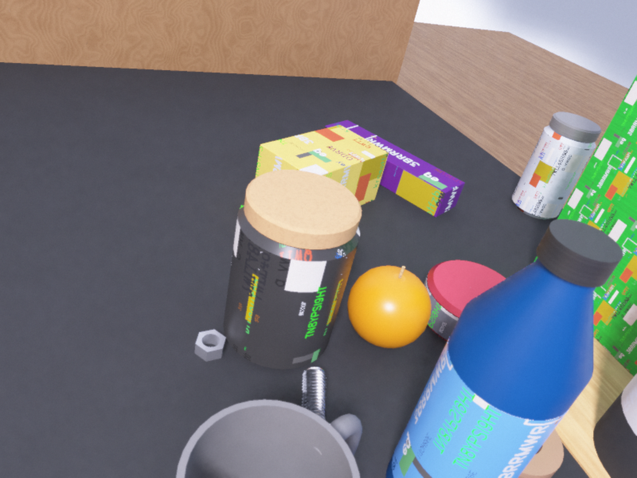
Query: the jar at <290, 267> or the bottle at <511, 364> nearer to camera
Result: bottle
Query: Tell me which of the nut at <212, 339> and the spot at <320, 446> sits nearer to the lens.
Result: spot at <320, 446>
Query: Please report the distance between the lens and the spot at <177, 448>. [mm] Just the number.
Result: 313
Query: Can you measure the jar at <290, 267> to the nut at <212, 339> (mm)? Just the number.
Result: 104
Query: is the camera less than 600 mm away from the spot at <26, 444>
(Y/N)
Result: Y
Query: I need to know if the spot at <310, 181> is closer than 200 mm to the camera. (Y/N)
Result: N
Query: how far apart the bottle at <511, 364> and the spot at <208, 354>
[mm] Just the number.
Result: 215
